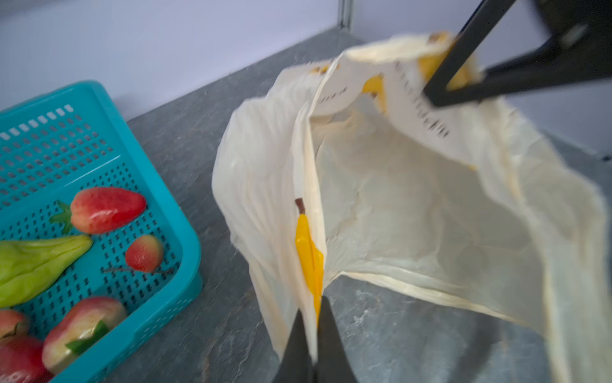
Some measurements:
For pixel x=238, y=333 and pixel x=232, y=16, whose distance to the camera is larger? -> Pixel x=232, y=16.
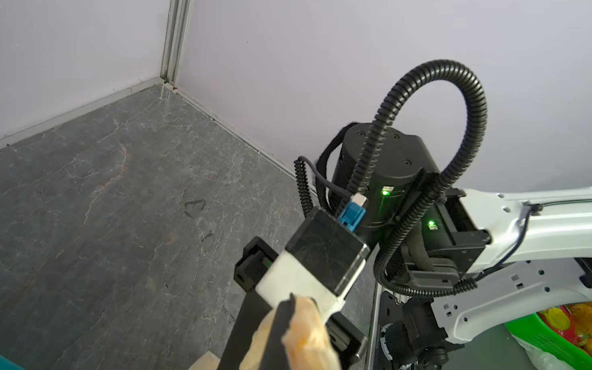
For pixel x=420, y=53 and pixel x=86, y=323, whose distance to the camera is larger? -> Pixel x=420, y=53.
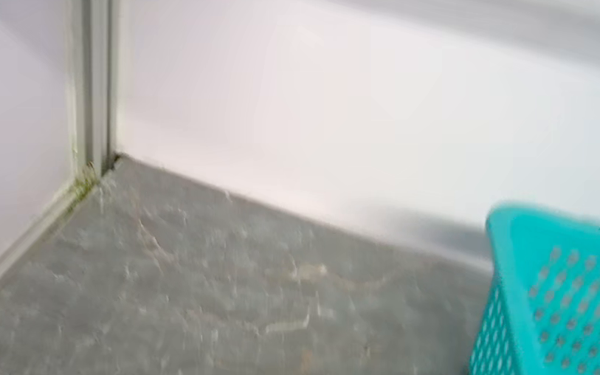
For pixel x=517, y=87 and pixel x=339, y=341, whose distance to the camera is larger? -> Pixel x=517, y=87.
